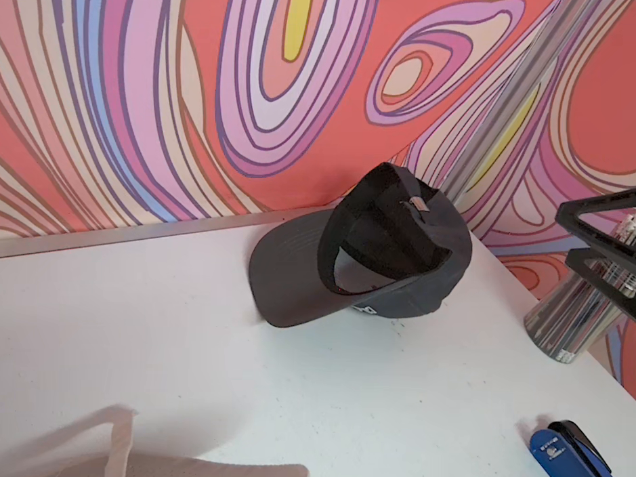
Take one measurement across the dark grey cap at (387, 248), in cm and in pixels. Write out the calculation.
Actual size ≈ 23.6 cm
Edge pixels: (267, 321), (455, 208)
Size in pixels = √((455 - 267)² + (321 - 208)²) = 219 px
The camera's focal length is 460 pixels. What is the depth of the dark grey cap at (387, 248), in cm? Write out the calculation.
Depth = focal length · actual size / size in pixels = 460 · 23.6 / 219 = 49.6 cm
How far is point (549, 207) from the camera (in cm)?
76.4
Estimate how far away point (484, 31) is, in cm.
63.8
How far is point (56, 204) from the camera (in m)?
0.433
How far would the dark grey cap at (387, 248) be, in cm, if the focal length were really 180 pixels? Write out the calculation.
Depth = focal length · actual size / size in pixels = 180 · 23.6 / 219 = 19.4 cm
